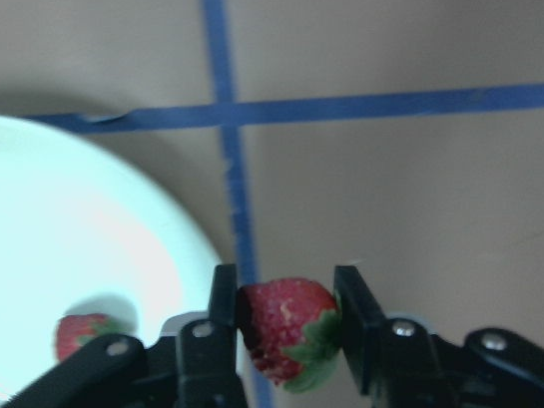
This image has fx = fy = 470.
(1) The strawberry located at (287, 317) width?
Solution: Around 0.03 meters
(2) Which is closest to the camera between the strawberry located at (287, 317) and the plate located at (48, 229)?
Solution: The strawberry
